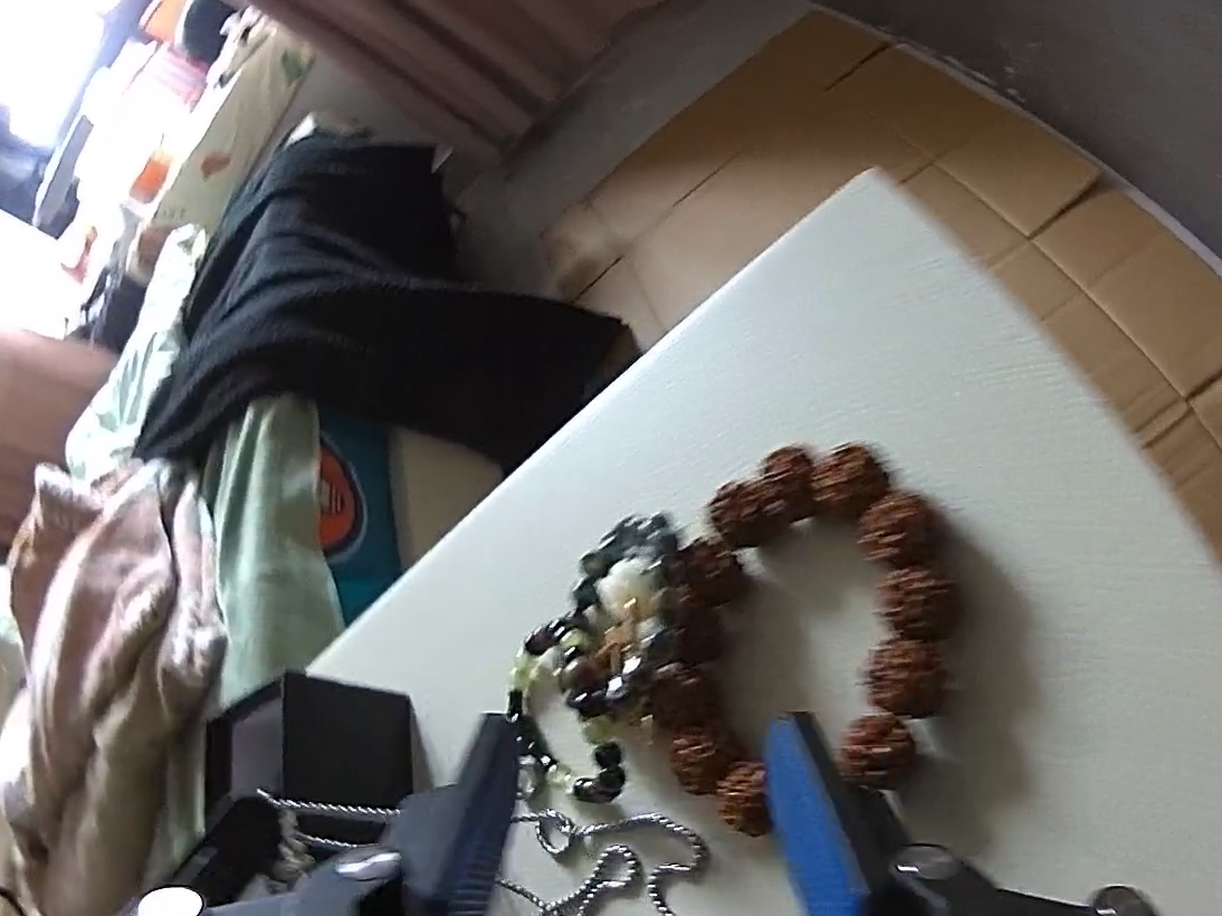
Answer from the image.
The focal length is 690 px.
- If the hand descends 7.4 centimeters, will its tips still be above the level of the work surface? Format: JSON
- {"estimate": false}
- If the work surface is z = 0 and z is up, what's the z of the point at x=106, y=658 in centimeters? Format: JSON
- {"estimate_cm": 8.9}
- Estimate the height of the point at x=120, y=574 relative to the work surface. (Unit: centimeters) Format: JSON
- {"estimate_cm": 8.6}
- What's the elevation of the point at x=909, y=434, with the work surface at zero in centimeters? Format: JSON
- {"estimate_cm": 0.0}
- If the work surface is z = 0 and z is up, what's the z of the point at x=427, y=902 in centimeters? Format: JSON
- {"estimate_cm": 10.7}
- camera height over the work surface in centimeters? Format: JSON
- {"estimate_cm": 15.5}
